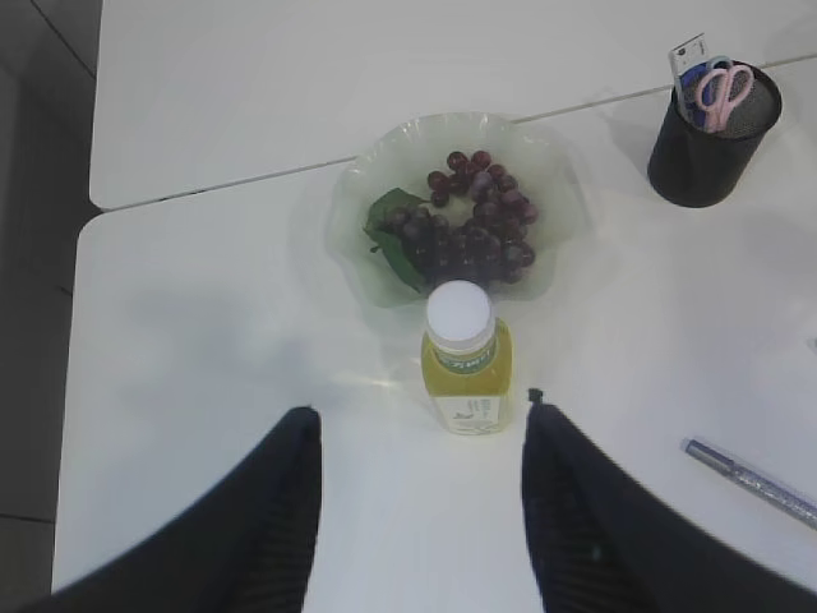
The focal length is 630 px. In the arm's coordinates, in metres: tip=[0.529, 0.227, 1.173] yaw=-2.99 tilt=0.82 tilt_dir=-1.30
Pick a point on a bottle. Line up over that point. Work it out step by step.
Bottle: at (466, 360)
Where the gripper would land: (477, 555)
Gap right in the picture ≈ 0.001 m
Gap up in the picture ≈ 0.099 m
Picture right, in the arm's axes = (cos(yaw), sin(yaw)) = (cos(-2.99), sin(-2.99)) = (-0.989, -0.151)
Picture up, in the arm's axes = (-sin(yaw), cos(yaw)) = (0.151, -0.989)
Move = gap right · picture right + gap up · picture up = 0.001 · (-0.989, -0.151) + 0.099 · (0.151, -0.989) = (0.014, -0.098) m
New position = tip + move = (0.529, 0.227) + (0.014, -0.098) = (0.543, 0.129) m
Length of the move = √(0.014² + (-0.098)²) = 0.099 m
Lined up to begin with (within 0.02 m)? 0.099 ≥ 0.02, so no
